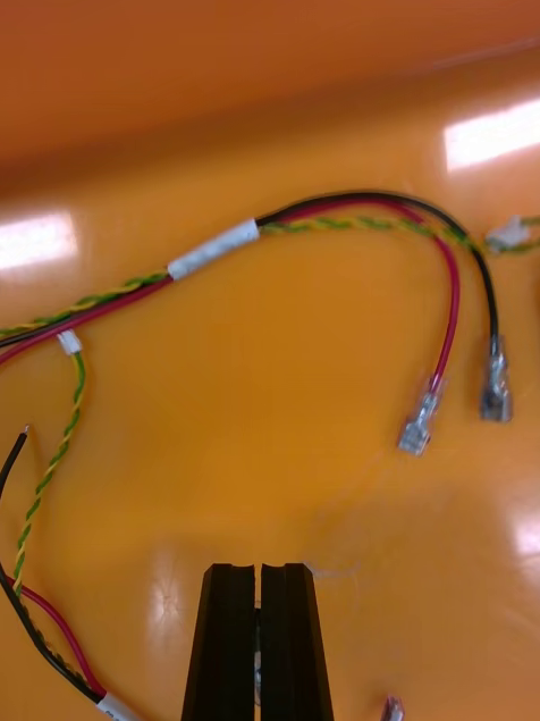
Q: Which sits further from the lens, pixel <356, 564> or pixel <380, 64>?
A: Pixel <356, 564>.
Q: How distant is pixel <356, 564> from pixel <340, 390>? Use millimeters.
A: Approx. 53 mm.
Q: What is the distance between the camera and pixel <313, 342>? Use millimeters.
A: Approx. 118 mm.
